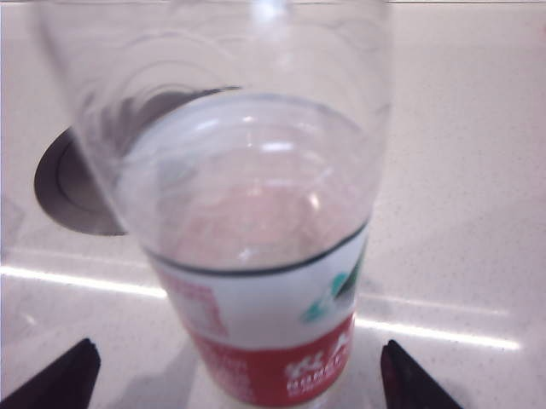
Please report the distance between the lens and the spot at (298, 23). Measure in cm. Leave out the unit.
46.1
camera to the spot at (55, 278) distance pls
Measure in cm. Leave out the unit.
23.3
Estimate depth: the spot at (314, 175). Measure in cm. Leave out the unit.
28.0
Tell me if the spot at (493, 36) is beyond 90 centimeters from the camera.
No.
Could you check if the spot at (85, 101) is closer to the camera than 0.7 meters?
Yes.
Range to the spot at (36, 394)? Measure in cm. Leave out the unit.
7.4
